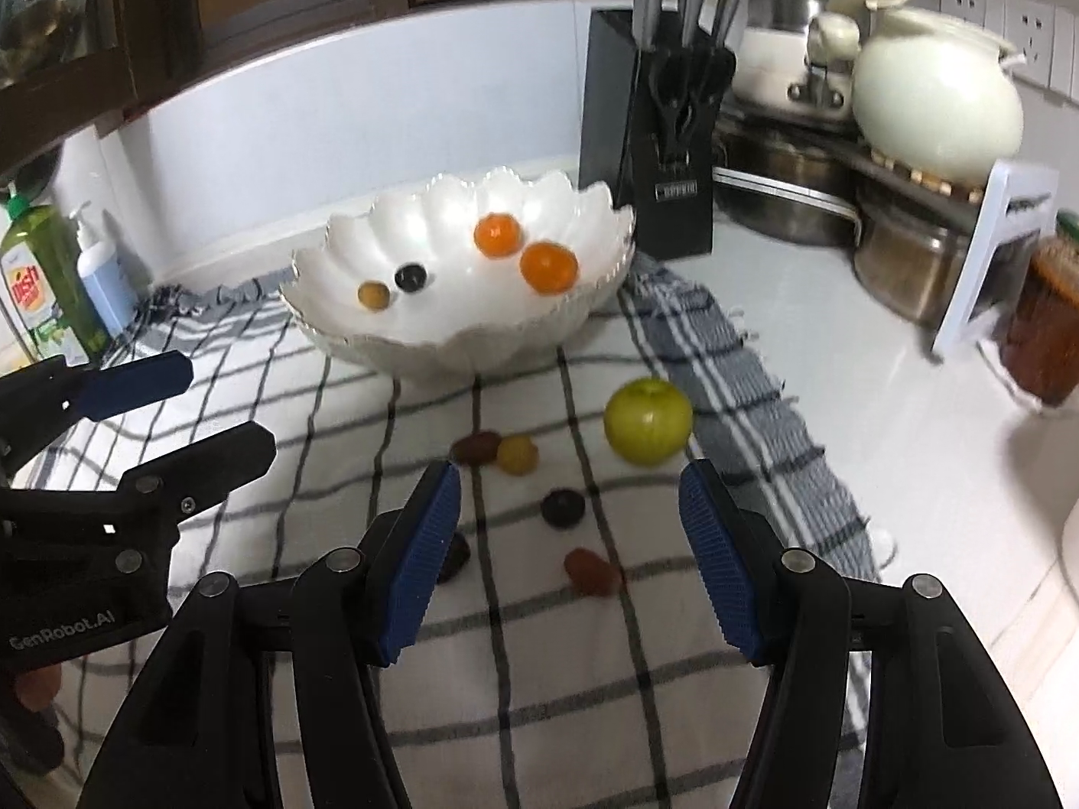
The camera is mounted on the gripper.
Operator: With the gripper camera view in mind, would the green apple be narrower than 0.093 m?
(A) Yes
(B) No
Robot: (A) Yes
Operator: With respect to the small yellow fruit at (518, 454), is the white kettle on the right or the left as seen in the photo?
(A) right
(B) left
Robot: (A) right
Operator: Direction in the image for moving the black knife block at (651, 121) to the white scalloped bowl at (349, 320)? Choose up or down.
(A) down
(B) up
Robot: (A) down
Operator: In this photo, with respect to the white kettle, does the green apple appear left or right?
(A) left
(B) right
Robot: (A) left
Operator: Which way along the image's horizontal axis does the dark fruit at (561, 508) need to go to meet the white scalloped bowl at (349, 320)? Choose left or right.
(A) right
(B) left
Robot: (B) left
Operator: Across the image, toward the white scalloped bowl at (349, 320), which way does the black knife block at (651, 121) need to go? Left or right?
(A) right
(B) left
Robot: (B) left
